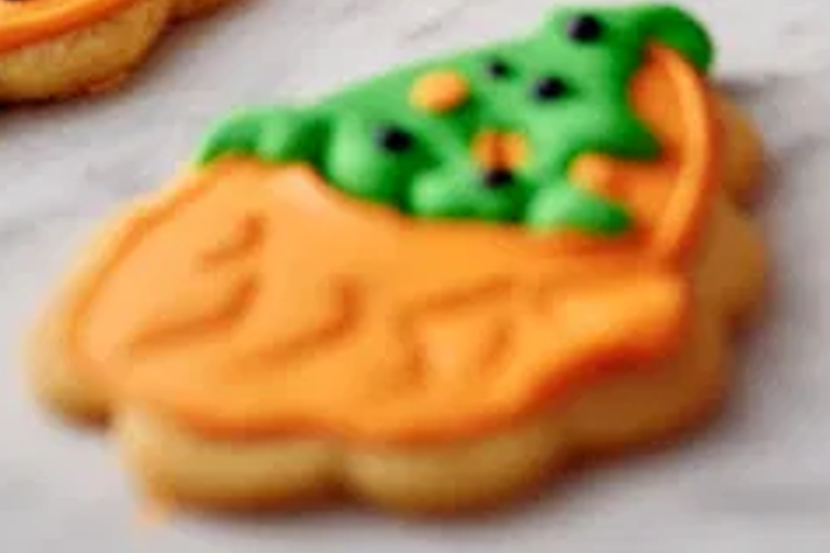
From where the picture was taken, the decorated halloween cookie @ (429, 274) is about 41.9cm away.
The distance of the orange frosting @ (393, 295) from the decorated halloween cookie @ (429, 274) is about 0.4cm.
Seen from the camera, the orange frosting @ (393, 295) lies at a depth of 41.7cm.
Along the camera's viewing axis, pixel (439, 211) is 42.3cm out.
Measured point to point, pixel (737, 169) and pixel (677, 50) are 1.6cm apart.
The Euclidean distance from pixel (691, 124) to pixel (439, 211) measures 2.8cm.
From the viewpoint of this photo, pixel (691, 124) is 43.3cm away.
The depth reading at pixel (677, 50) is 44.4cm.
